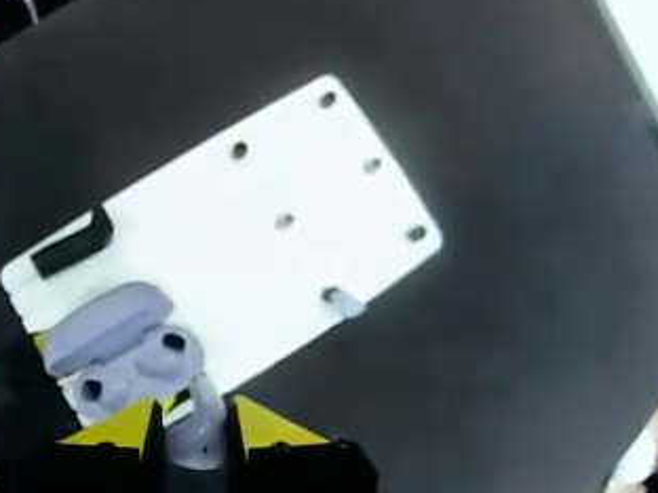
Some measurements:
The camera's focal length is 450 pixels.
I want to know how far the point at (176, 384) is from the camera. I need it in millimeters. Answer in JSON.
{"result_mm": 139}
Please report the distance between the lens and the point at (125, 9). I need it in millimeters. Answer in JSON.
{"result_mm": 307}
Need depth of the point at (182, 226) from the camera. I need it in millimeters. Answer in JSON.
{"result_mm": 292}
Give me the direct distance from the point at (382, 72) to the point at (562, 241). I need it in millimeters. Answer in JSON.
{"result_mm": 218}
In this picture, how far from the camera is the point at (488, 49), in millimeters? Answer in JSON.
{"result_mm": 380}
